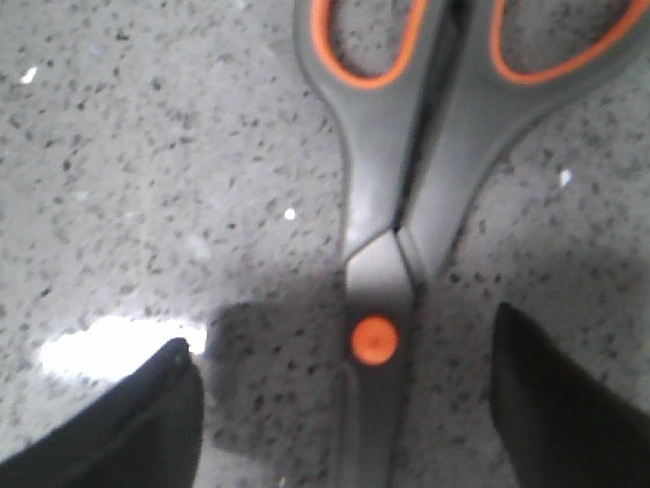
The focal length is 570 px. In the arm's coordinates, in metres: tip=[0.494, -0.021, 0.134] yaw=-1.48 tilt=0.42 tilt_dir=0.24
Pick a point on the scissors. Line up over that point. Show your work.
Scissors: at (399, 235)
Going straight down, the gripper lands at: (354, 365)
Offset right in the picture ≈ 0.011 m
Offset up in the picture ≈ 0.029 m
Picture right, in the arm's axes = (cos(yaw), sin(yaw)) = (cos(-1.48), sin(-1.48)) = (0.091, -0.996)
Picture up, in the arm's axes = (-sin(yaw), cos(yaw)) = (0.996, 0.091)
Move = offset right × picture right + offset up × picture up = 0.011 × (0.091, -0.996) + 0.029 × (0.996, 0.091) = (0.030, -0.008) m
New position = tip + move = (0.494, -0.021) + (0.030, -0.008) = (0.524, -0.029) m
Distance to move = √(0.030² + (-0.008)²) = 0.031 m
Lined up to begin with (within 0.02 m)? 0.031 ≥ 0.02, so no
